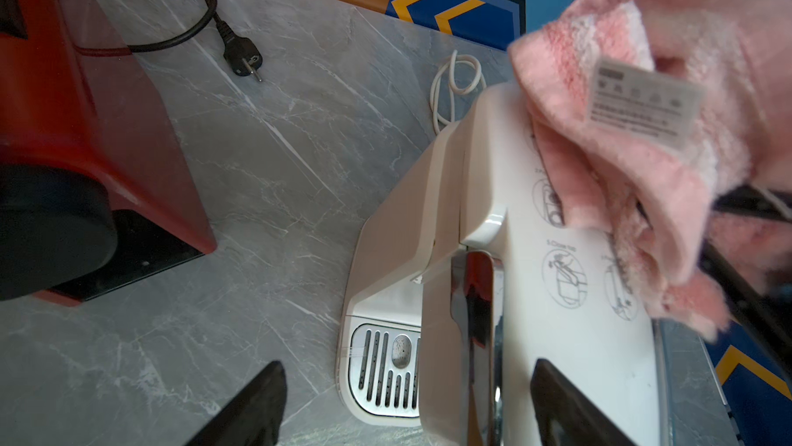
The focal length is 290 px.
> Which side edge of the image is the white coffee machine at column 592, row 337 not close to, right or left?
left
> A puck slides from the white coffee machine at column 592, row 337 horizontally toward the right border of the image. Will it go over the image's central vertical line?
no
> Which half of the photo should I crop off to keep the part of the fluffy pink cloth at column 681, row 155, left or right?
left
